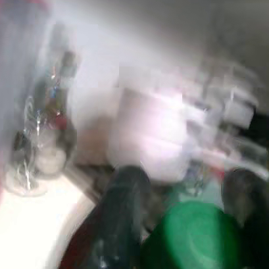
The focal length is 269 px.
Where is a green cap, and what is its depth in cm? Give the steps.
Pixel: (190, 245)
Opposite edges: (141, 249), (243, 249)
Span in pixels = 243 − 141 = 102 px
Physical span ≈ 2.9 cm
Depth = focal length × physical span / span in pixels = 269 × 2.9 / 102 = 7.6 cm
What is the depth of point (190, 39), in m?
0.827
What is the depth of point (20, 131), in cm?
42.8
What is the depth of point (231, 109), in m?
0.881
